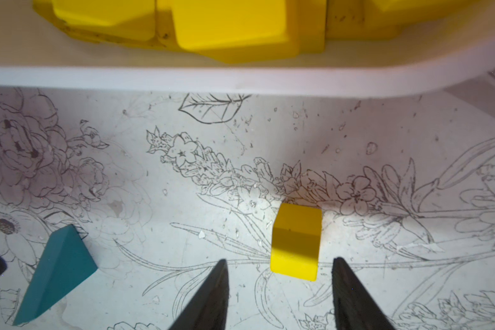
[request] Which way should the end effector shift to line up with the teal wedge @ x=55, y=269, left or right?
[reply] Left, judging by the image.
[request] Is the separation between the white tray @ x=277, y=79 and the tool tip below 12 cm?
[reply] yes
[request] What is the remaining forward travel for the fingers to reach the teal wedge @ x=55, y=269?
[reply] 4 cm along the approach axis.
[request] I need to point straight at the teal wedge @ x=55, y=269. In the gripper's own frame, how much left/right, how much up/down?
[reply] Move 16 cm left and 5 cm down.
